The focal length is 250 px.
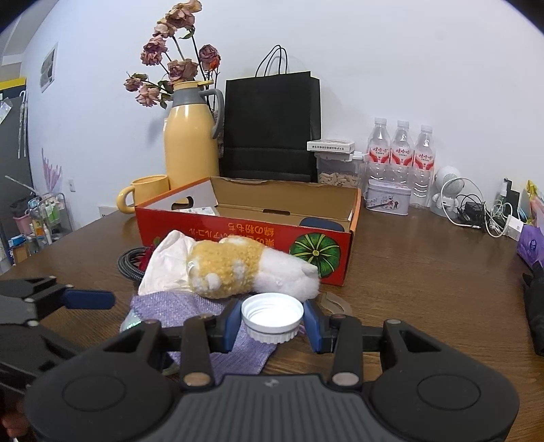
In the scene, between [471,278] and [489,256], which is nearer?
[471,278]

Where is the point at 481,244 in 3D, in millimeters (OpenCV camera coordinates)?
(443, -2, 399)

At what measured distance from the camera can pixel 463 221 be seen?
1.676ft

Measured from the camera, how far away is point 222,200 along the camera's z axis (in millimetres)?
564

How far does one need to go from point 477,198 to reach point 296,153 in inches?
20.69

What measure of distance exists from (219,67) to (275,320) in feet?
2.772

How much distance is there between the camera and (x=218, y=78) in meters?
0.687

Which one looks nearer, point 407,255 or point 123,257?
point 123,257

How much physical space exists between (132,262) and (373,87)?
68.4 centimetres

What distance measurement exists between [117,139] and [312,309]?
4.116ft

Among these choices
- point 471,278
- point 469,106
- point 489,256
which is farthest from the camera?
point 469,106

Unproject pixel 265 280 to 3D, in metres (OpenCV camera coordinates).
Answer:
(-0.007, 0.035, 0.251)

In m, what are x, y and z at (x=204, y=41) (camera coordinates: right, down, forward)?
(-0.233, -0.705, 0.638)

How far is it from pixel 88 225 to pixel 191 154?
318 millimetres

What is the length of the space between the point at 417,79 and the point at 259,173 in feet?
1.711

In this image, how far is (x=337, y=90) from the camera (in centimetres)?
58.7

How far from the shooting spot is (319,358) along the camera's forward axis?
0.199m

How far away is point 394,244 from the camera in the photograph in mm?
396

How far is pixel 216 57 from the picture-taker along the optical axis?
46.5cm

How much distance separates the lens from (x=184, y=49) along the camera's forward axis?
67.3 cm

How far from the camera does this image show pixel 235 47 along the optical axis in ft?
2.037

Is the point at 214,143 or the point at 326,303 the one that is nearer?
the point at 326,303

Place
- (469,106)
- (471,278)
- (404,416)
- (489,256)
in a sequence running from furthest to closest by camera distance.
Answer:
(469,106) > (489,256) > (471,278) > (404,416)
